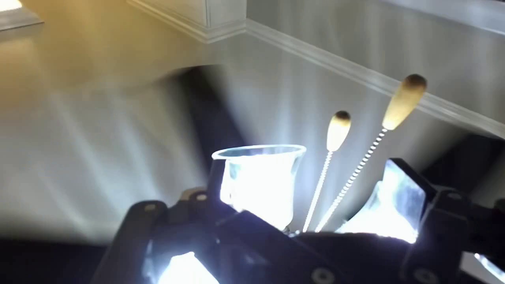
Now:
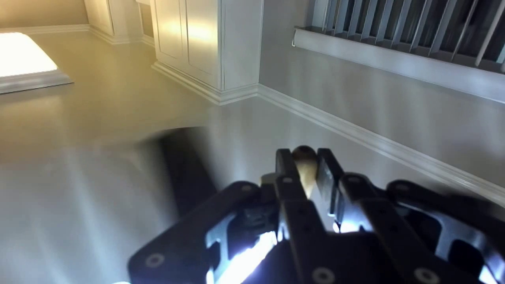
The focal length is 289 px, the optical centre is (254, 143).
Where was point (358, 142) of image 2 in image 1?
[351, 78]
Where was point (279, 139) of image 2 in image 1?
[274, 79]
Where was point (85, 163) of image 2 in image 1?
[75, 110]
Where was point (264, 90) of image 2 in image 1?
[253, 25]
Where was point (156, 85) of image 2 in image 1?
[136, 22]
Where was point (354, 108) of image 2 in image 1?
[347, 43]
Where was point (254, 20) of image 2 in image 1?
out of view
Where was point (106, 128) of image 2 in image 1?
[90, 73]
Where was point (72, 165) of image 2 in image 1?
[62, 113]
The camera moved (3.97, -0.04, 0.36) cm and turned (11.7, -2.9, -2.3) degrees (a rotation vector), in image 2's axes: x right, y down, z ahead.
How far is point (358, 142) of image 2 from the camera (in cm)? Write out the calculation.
Same point in image 1: (351, 78)
Lens distortion: small
Without the rotation = (351, 78) rotated by (-11.7, 2.9, 2.3) degrees = (366, 142)
Parallax in x = 366 − 358 = 8 px, too small to triangulate
Depth ≈ 135.2 cm
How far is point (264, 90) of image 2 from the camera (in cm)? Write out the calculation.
Same point in image 1: (253, 25)
Lens distortion: small
Without the rotation = (253, 25) rotated by (-11.7, 2.9, 2.3) degrees = (271, 90)
Parallax in x = 271 − 264 = 7 px, too small to triangulate
Depth ≈ 178.0 cm
